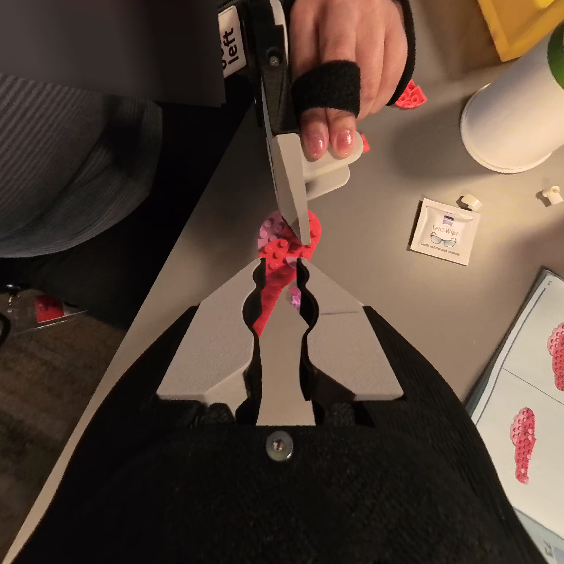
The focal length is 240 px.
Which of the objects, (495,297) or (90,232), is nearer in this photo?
(495,297)

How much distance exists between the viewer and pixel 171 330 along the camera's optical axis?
8.5cm

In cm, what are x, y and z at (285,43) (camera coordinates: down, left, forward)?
(-13.0, -0.2, 12.9)

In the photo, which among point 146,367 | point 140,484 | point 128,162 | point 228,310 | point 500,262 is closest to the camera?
point 140,484

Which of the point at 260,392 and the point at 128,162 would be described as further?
the point at 128,162

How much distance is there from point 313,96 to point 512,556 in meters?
0.175

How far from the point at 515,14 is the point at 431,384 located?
0.315 m

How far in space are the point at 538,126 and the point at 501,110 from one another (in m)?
0.029

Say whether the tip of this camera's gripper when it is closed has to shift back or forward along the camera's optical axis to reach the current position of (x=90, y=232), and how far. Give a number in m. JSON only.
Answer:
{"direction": "forward", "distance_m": 0.136}

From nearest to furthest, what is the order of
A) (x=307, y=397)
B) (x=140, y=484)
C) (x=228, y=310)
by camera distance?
1. (x=140, y=484)
2. (x=228, y=310)
3. (x=307, y=397)

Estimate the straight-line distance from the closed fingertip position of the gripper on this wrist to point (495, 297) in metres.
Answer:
0.208

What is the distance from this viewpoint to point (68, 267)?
1.012 feet

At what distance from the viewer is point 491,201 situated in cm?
22.2

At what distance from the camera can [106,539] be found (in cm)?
3.9

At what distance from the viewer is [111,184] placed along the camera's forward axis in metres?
0.267

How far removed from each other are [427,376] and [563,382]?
257mm

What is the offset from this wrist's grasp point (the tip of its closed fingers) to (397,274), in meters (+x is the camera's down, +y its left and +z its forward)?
(0.006, -0.108, 0.067)

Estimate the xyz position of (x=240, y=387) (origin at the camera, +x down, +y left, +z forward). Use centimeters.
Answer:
(3.1, 1.2, 7.0)

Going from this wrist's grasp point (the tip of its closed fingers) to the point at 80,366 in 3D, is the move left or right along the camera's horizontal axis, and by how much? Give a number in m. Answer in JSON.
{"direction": "left", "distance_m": 0.741}

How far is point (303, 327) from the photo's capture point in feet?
0.716

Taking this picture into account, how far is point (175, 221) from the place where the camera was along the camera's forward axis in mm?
335

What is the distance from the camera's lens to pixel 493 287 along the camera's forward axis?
8.57 inches

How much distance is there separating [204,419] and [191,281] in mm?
175

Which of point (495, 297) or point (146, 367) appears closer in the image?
point (146, 367)

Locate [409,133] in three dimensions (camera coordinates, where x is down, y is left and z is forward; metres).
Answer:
(-0.143, -0.122, 0.228)

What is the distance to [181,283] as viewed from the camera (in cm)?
22.2

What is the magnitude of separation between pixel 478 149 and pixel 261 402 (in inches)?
12.04
